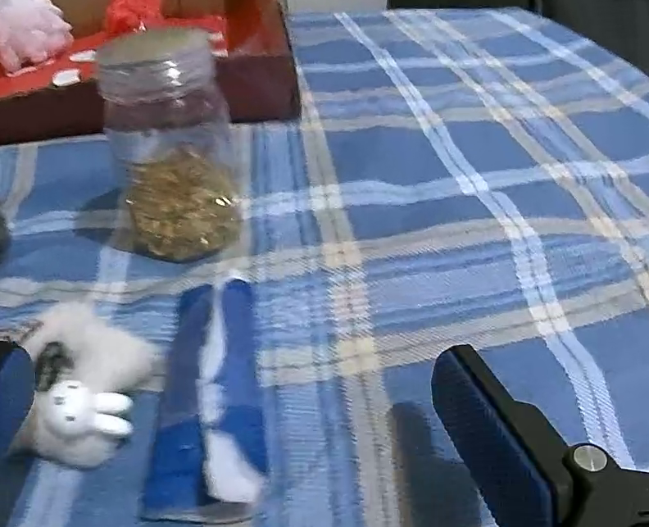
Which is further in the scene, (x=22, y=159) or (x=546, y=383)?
(x=22, y=159)

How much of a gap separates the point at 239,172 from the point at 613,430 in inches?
7.29

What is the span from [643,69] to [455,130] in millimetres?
755

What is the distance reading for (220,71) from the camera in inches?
9.23

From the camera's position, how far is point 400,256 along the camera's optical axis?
0.171 metres

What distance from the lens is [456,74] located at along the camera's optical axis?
0.320m

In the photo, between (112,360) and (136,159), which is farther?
(136,159)

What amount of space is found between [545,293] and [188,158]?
0.430ft

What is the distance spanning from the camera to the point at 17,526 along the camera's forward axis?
0.329 feet

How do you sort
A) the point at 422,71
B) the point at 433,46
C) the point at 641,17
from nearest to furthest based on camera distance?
the point at 422,71
the point at 433,46
the point at 641,17

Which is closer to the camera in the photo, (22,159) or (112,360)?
(112,360)

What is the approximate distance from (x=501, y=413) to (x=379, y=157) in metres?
0.166

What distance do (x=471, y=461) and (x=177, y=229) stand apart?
0.422ft

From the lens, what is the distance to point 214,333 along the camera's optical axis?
0.451 feet

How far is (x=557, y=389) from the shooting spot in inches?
5.36

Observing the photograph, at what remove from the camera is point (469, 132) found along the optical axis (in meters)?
0.256

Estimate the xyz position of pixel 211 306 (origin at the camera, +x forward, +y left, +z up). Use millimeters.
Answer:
(149, 34, -13)

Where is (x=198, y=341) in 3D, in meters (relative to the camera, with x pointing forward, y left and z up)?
(0.137, 0.034, -0.022)

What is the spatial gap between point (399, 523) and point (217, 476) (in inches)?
1.78

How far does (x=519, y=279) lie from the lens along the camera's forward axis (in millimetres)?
168

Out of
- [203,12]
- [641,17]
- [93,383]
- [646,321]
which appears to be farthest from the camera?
[641,17]

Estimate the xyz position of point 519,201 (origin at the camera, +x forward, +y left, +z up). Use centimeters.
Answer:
(19.8, -8.1, 2.4)

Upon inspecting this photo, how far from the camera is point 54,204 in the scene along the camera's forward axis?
20.9cm
